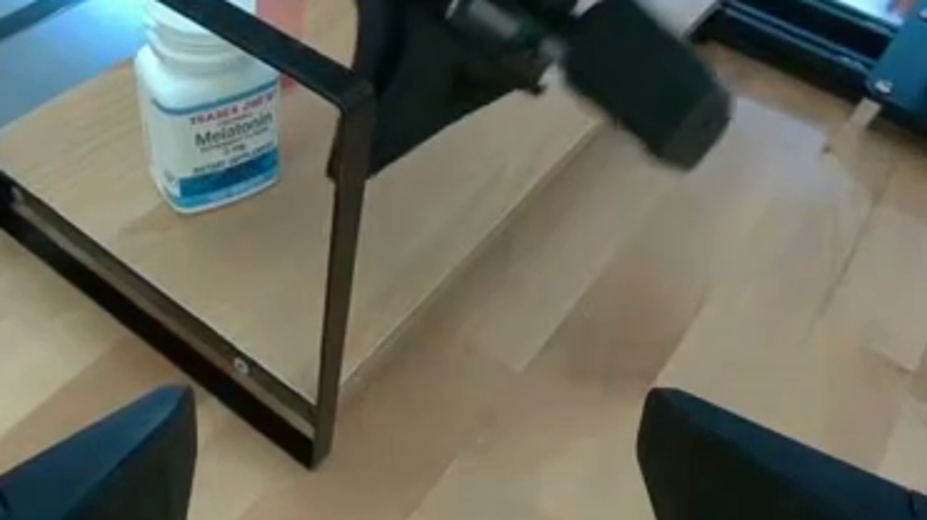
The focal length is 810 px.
Pushing the white bottle @ (213, 101) from its right side in the image, would it travel toward the edge or the middle of the photo?
Answer:
The edge
A crop window starts centred on the image; to bring it closer to the white bottle @ (213, 101), should it slide left or right?
Answer:
Left
